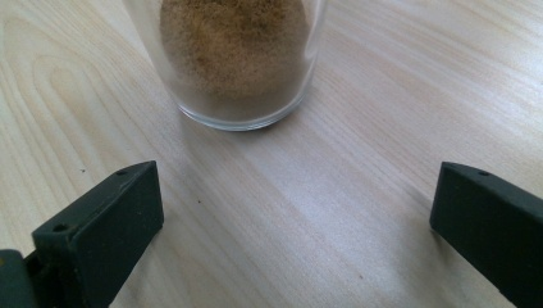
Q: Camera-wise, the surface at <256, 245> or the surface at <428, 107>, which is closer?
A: the surface at <256, 245>
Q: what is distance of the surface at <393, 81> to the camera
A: 0.153 m
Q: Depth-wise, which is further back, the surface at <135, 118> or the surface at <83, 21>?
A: the surface at <83, 21>
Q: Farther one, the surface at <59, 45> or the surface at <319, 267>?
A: the surface at <59, 45>
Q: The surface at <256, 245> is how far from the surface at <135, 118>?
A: 0.087 m
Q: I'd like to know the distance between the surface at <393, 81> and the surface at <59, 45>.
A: 0.194 m
